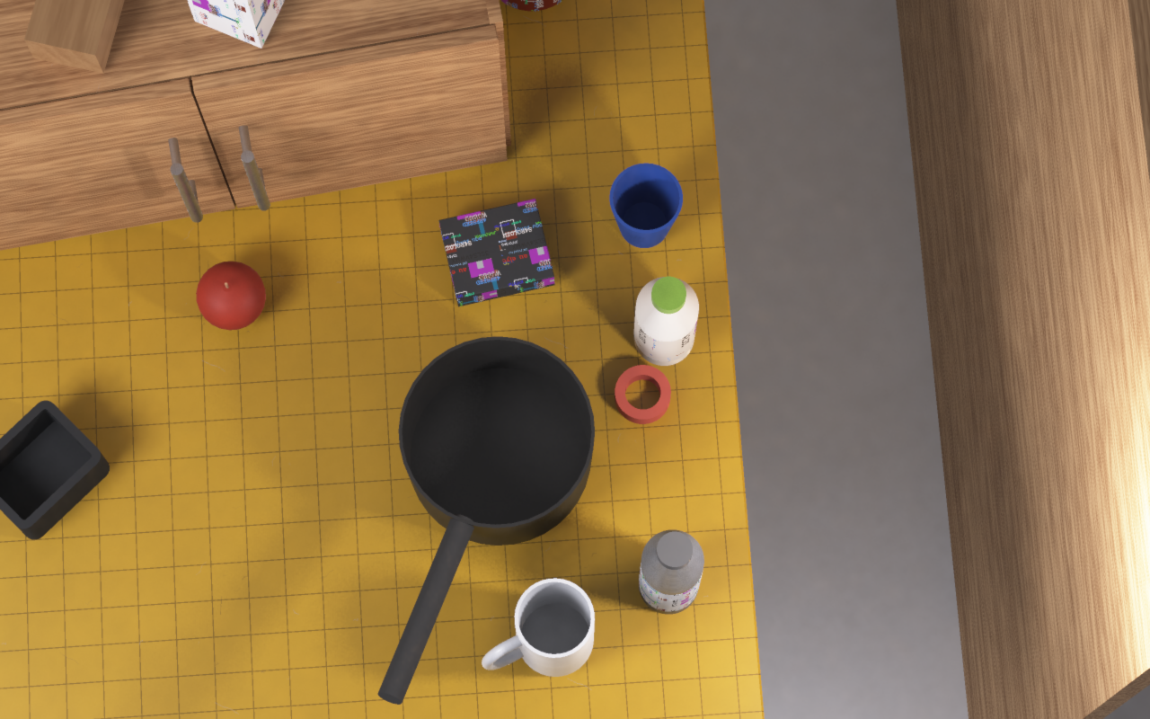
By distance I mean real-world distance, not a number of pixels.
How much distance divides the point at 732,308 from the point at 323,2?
1138 mm

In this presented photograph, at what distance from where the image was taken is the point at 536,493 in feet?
8.597

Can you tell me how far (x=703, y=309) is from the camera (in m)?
2.666

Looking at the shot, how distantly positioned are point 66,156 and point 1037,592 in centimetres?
101.2

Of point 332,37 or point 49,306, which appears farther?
point 49,306

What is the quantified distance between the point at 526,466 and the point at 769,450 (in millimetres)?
819

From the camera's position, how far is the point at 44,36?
7.698 feet

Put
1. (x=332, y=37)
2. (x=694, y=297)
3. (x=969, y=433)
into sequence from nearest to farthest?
(x=332, y=37) < (x=694, y=297) < (x=969, y=433)

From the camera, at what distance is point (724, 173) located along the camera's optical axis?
348.3 centimetres

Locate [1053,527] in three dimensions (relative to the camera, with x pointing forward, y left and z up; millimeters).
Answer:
(2695, -439, -154)

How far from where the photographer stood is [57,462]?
8.624ft

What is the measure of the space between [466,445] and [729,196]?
930 millimetres

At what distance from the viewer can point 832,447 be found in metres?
3.401

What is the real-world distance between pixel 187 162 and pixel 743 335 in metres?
1.051

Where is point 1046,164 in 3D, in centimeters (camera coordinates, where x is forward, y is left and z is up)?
(261.0, -41.9, 17.4)

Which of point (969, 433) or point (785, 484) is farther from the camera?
point (785, 484)

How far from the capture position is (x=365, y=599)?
102.41 inches

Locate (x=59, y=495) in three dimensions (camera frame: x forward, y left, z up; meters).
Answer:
(2.571, 0.451, -0.119)

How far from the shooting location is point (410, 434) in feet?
8.568

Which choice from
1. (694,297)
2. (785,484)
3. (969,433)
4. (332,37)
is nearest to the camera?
(332,37)

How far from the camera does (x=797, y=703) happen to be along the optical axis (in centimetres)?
332.8

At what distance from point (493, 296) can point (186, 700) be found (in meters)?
0.453
